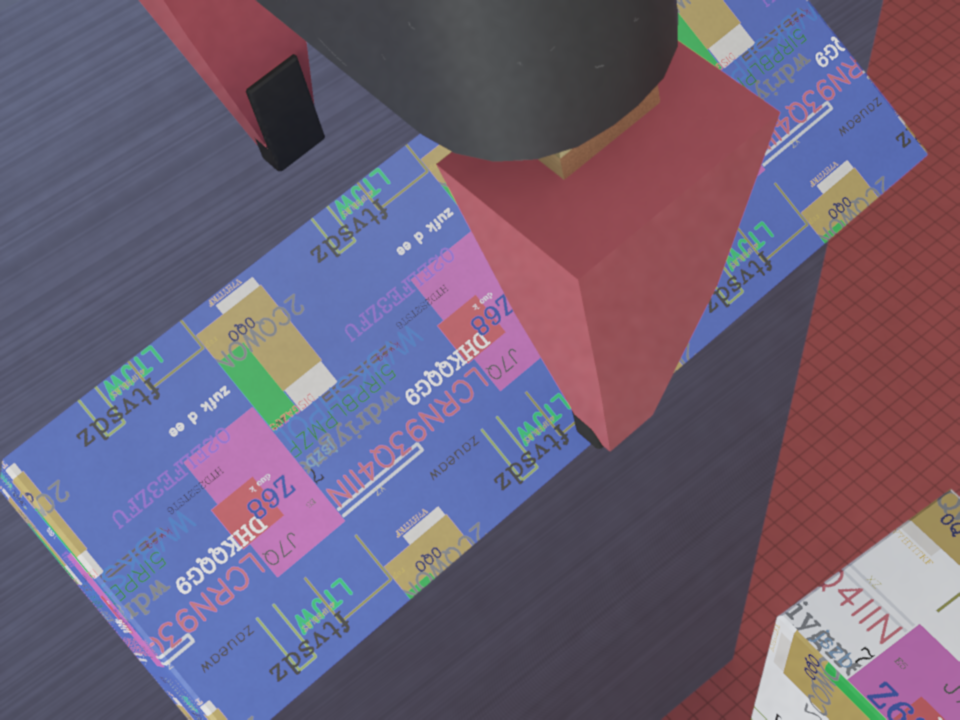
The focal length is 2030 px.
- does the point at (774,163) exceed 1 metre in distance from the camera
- No
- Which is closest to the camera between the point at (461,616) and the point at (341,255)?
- The point at (341,255)
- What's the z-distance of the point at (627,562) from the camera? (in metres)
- Approx. 1.330 metres
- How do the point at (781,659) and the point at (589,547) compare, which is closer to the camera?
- The point at (781,659)
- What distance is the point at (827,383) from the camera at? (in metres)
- Approx. 1.806 metres
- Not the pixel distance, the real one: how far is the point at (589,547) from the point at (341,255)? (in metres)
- Approx. 0.889 metres
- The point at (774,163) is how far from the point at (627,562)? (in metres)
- Approx. 0.930 metres
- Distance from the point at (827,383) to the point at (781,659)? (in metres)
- Approx. 1.363 metres
